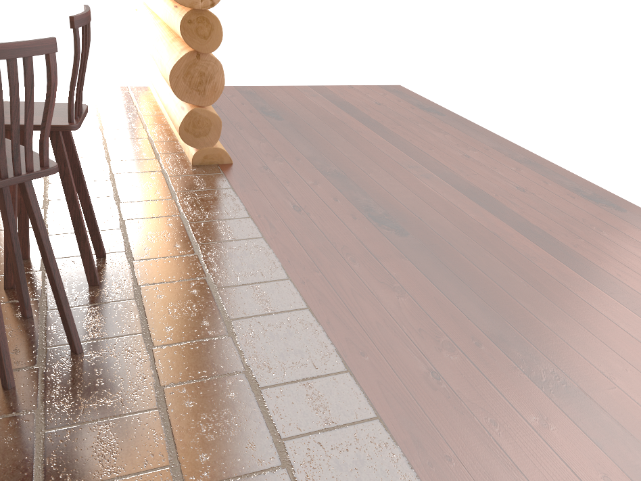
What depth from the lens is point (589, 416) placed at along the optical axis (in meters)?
2.51

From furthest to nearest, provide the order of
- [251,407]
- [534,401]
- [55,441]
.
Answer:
[534,401] → [251,407] → [55,441]

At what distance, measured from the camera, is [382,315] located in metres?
3.07

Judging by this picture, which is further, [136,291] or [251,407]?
[136,291]

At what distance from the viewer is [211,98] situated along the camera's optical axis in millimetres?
4588

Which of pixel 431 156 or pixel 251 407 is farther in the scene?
pixel 431 156

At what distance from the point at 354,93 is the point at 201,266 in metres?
4.60

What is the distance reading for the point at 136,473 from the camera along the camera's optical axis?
2081 mm

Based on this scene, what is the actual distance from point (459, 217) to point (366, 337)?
1.69m

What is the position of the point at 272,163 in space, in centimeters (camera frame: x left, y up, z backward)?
(39, 64, -496)

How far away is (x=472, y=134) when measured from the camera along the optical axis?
20.3ft

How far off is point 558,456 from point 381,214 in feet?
7.30

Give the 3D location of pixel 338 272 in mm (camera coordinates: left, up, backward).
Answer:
(-103, -182, -3432)

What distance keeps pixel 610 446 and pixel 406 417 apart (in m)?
0.82

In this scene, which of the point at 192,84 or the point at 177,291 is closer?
the point at 177,291

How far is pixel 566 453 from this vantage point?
2309 millimetres

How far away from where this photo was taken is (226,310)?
3002 millimetres

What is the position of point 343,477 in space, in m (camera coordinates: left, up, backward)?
(-0.08, -0.84, -2.13)

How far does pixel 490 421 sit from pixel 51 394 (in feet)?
5.80

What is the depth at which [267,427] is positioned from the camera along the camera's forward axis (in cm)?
231

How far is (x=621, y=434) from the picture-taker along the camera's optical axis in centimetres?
242

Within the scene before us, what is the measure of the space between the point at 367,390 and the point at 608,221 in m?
2.79

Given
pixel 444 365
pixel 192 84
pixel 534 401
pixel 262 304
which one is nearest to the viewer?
pixel 534 401
